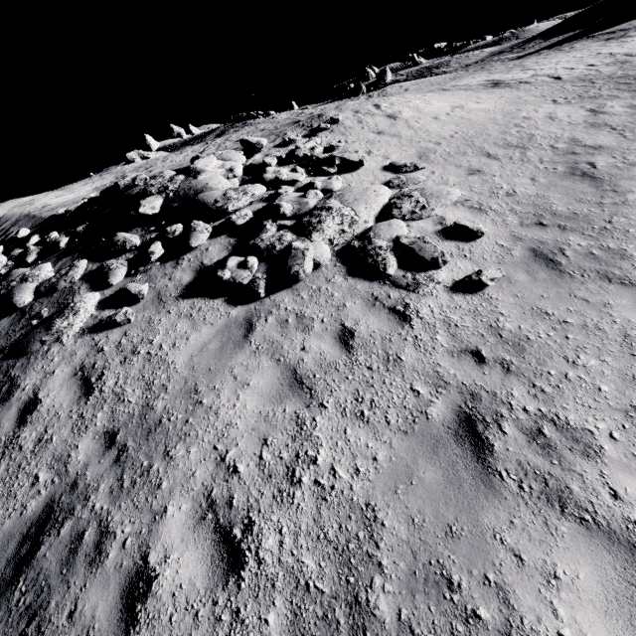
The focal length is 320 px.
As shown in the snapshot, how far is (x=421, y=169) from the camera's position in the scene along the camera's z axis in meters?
9.61

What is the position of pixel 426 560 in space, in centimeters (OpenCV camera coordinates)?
(107, 238, 312)

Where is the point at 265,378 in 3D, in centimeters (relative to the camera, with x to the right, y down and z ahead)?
(-85, 98, 519)

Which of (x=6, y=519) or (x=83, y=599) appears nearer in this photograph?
(x=83, y=599)

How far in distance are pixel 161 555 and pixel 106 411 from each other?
2.77m

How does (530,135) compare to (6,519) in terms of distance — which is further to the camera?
(530,135)

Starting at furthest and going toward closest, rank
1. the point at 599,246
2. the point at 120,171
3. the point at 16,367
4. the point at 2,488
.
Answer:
the point at 120,171, the point at 16,367, the point at 599,246, the point at 2,488

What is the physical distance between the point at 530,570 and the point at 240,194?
9.45m

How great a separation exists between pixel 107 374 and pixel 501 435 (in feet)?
21.5

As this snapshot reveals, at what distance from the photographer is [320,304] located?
6191mm

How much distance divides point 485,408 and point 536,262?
352 centimetres

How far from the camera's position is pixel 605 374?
4.16 metres

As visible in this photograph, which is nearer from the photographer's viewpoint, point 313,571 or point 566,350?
point 313,571

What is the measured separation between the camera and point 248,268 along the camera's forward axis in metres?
7.03

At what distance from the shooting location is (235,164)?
1051 cm

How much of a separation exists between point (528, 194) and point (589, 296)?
13.1ft

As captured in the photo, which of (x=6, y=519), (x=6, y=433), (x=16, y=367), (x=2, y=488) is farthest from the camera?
(x=16, y=367)

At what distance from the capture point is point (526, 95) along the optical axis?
49.7 ft

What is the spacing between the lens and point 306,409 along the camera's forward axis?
15.3 feet

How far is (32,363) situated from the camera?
6539 mm

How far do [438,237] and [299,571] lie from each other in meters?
6.54

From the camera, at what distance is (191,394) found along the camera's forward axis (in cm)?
526

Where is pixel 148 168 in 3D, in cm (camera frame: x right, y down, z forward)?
(-1339, -1182, 2512)
